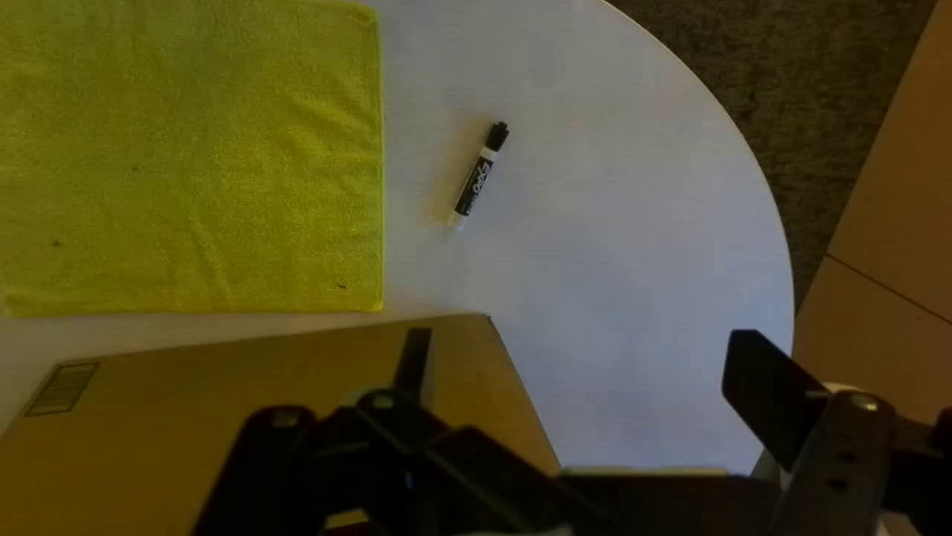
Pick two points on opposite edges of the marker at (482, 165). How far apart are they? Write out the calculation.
Actual size: about 12.2 cm
Edges: (453, 225), (504, 123)
Size in the image = sqrt((504 - 453)^2 + (225 - 123)^2) = 114 px
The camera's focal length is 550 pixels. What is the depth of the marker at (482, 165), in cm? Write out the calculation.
Depth = focal length * actual size / size in the image = 550 * 12.2 / 114 = 58.9 cm
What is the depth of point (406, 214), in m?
0.59
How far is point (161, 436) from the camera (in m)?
0.48
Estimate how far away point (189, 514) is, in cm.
40.9
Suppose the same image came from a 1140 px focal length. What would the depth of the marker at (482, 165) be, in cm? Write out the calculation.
Depth = focal length * actual size / size in the image = 1140 * 12.2 / 114 = 122.0 cm
